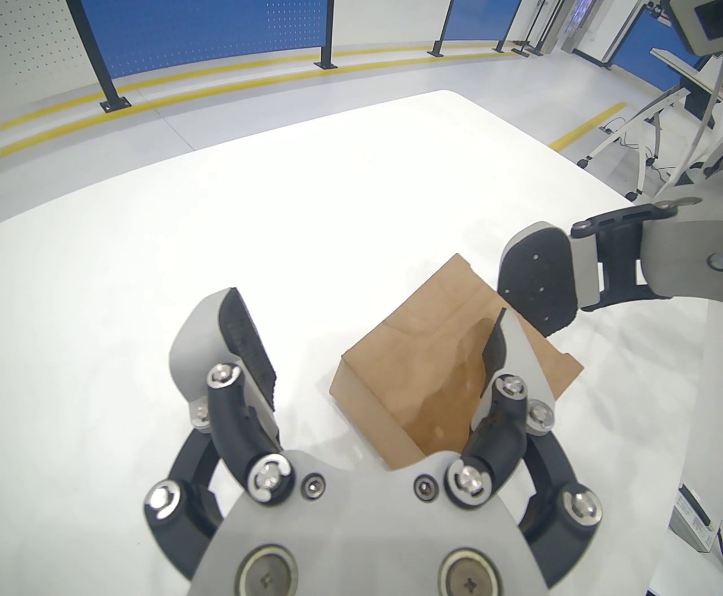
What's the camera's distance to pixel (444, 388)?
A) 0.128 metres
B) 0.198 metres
A)
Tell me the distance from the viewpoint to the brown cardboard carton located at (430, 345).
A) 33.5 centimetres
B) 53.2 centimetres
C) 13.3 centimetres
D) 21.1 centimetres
C)
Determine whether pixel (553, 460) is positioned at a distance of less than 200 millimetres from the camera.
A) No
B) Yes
B)
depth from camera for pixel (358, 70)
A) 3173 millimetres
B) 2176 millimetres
B)
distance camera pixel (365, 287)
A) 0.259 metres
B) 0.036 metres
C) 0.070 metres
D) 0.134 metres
A)
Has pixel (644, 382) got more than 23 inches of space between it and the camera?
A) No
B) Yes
A)
